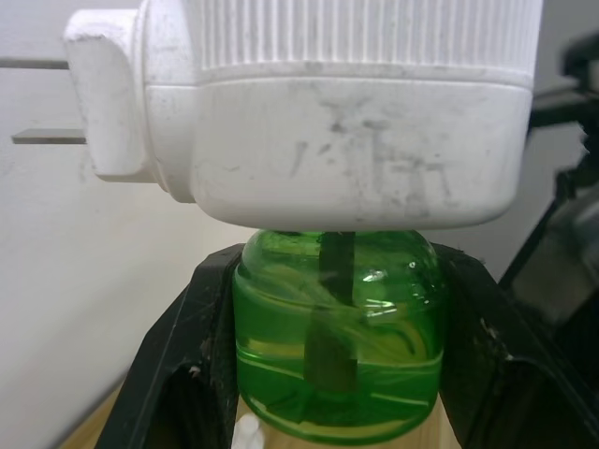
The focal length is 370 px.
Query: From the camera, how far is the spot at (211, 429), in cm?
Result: 6.2 cm
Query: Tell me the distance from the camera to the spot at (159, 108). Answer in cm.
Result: 5.5 cm
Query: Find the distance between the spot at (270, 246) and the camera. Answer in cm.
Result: 7.0 cm
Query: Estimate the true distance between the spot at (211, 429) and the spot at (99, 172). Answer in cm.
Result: 4.7 cm
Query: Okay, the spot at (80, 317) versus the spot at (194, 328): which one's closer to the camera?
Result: the spot at (194, 328)
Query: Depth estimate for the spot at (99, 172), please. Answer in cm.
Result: 6.2 cm
